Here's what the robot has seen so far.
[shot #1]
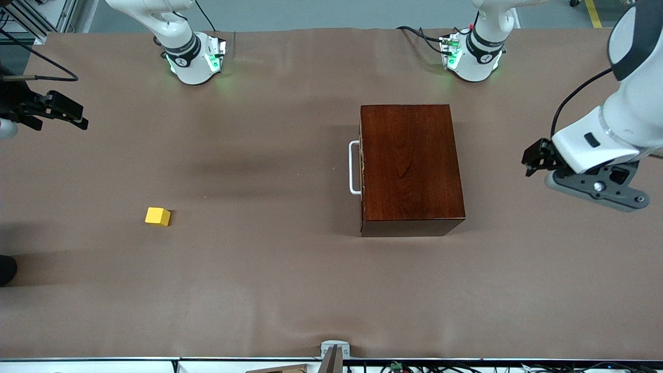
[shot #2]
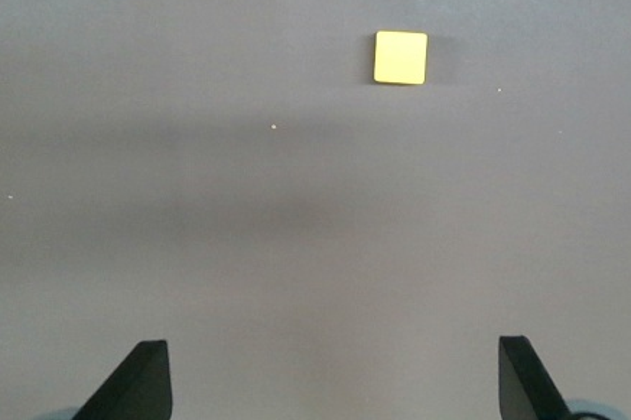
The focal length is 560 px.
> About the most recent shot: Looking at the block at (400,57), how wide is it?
2.1 inches
